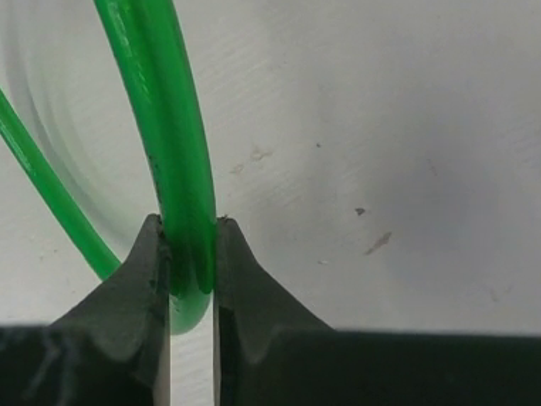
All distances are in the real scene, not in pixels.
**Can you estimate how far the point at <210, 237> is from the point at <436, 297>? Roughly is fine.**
16 centimeters

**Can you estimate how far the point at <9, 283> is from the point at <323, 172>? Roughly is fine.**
18 centimeters

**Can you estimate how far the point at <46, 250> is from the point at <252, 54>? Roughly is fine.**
15 centimeters

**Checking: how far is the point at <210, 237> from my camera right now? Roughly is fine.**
12 centimeters

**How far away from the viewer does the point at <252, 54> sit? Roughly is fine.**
27 centimeters

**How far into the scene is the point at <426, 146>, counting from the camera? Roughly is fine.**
25 centimeters

